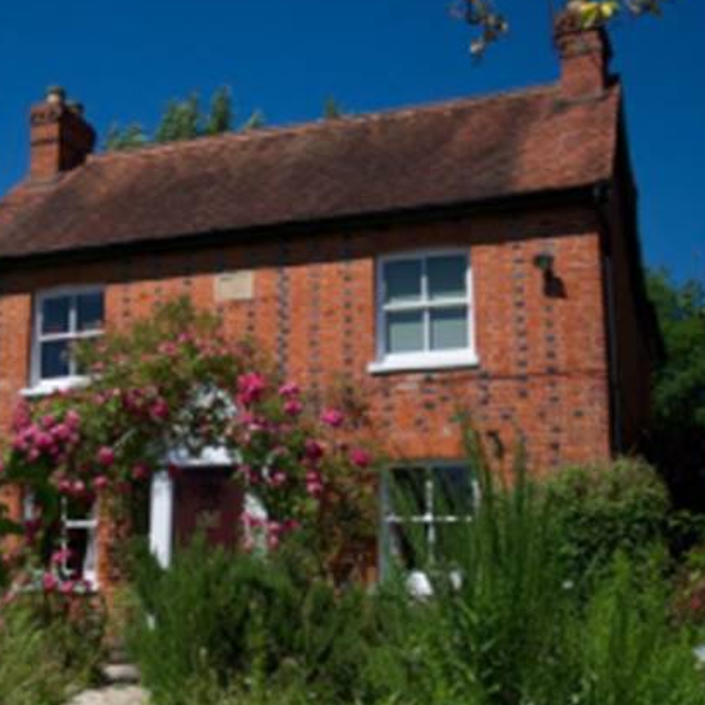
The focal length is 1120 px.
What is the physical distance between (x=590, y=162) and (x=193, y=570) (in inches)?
295

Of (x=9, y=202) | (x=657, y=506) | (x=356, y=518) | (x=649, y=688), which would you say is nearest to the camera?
(x=649, y=688)

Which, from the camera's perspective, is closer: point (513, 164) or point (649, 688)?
point (649, 688)

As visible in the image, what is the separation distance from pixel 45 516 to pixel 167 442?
12491 mm

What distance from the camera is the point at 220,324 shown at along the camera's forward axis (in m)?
14.5

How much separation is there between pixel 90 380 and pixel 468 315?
198 inches

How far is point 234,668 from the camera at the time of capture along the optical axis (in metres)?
7.81

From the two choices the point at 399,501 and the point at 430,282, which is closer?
the point at 399,501

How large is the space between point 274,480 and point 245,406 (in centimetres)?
97

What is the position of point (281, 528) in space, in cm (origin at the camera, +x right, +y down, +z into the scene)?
(-83, 205, 1297)

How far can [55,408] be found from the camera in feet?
46.6

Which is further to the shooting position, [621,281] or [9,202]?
[9,202]

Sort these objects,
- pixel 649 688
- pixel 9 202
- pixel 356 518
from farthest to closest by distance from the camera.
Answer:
pixel 9 202
pixel 356 518
pixel 649 688

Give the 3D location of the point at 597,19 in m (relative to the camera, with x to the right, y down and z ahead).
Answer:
(0.83, -1.13, 3.81)

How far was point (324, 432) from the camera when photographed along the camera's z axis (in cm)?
1346

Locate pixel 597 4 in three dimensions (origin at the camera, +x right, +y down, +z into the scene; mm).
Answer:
(824, -1170, 3772)

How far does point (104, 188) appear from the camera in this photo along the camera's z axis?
1731cm

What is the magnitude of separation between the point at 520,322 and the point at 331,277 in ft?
8.38

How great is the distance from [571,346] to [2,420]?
7897 millimetres

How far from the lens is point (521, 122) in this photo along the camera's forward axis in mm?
15183

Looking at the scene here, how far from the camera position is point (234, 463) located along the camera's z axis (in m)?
13.8

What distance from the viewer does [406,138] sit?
1606 centimetres

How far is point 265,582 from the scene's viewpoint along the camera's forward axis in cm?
801
